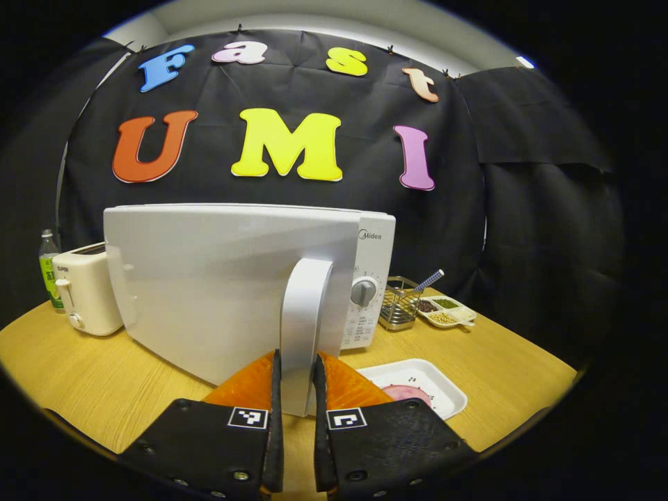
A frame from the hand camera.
camera depth of the spot at pixel (309, 376) ... 116 mm
which nearer the handle @ (303, 326) vs the spot at pixel (194, 369) ... The handle @ (303, 326)
distance between the food tray @ (417, 382) and the handle @ (303, 326) ... 276 mm
the food tray @ (417, 382) distance from lens ... 261 mm
Euclidean the spot at pixel (194, 369)–the spot at pixel (188, 401) ... 167 mm
the spot at pixel (309, 376) to the spot at pixel (378, 129) straight line ... 815 mm
camera depth of the spot at pixel (136, 126) ... 393 mm
